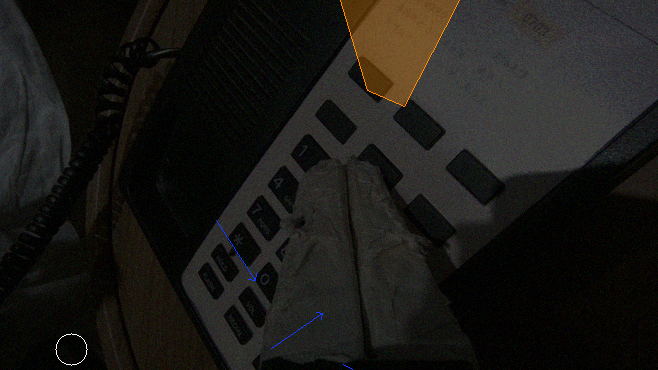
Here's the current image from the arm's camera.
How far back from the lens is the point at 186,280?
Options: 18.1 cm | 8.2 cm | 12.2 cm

18.1 cm

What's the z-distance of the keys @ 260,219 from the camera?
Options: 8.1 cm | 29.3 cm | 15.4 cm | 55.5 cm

15.4 cm

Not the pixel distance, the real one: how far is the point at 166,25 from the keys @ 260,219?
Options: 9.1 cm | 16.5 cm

16.5 cm

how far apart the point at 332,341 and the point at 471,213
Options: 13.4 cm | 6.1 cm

6.1 cm

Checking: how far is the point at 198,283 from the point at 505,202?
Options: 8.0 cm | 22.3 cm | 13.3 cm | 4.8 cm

13.3 cm

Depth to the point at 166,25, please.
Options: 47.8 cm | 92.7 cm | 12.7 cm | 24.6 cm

24.6 cm

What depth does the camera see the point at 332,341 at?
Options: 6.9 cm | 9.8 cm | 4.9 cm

6.9 cm

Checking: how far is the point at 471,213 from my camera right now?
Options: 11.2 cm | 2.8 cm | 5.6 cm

11.2 cm

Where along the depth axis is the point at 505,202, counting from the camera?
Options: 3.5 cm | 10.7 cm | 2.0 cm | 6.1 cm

10.7 cm

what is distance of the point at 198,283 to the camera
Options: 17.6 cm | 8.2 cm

17.6 cm

